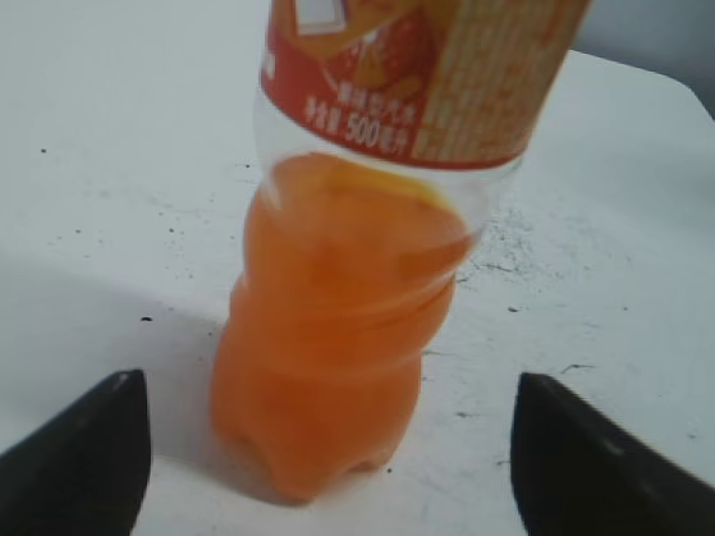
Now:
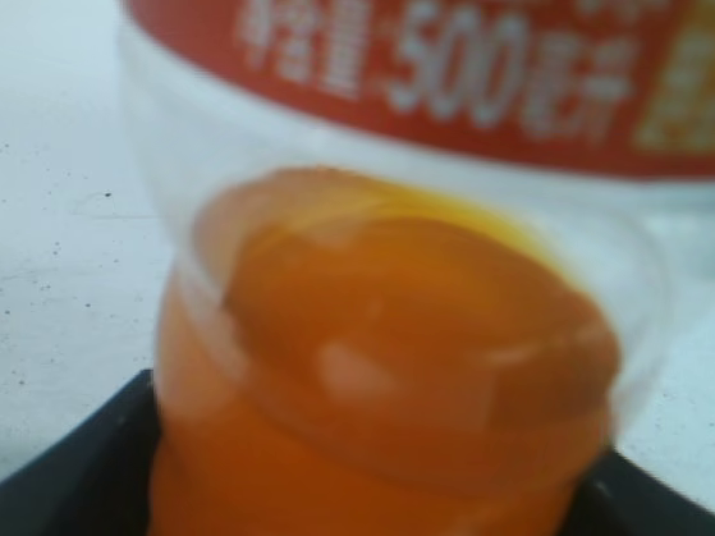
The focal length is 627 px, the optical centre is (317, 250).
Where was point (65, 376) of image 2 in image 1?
[216, 277]
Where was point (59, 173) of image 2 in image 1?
[215, 145]
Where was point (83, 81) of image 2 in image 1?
[234, 76]
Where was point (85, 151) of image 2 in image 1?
[233, 132]
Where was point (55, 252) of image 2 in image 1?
[211, 200]
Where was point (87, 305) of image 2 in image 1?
[231, 237]
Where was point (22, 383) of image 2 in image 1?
[191, 276]
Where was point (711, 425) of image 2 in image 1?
[656, 391]
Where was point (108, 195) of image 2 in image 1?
[247, 166]
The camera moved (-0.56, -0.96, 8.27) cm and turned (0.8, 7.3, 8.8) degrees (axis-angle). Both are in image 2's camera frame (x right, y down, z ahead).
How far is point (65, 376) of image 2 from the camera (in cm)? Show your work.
Match in image 1: (216, 277)
Lens distortion: small
With the camera's turn undone = (216, 277) rotated by (-0.8, -7.3, -8.8) degrees = (138, 309)
Shift in x = 138 - 65 = 73 px
Pixels from centre = 138 - 317 = -179 px
Depth = (focal length · move right - pixels from centre · move ahead) / shift = (627 · (-0.56) - (-179) · 8.27) / 73 = (-351.12 - (-1480.33)) / 73 = 1129.21 / 73 = 15.5 cm
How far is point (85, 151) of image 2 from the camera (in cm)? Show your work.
Match in image 1: (233, 132)
Lens distortion: small
With the camera's turn undone = (233, 132) rotated by (-0.8, -7.3, -8.8) degrees = (133, 159)
Shift in x = 133 - 85 = 48 px
Pixels from centre = 133 - 317 = -184 px
Depth = (focal length · move right - pixels from centre · move ahead) / shift = (627 · (-0.56) - (-184) · 8.27) / 48 = (-351.12 - (-1521.68)) / 48 = 1170.56 / 48 = 24.4 cm
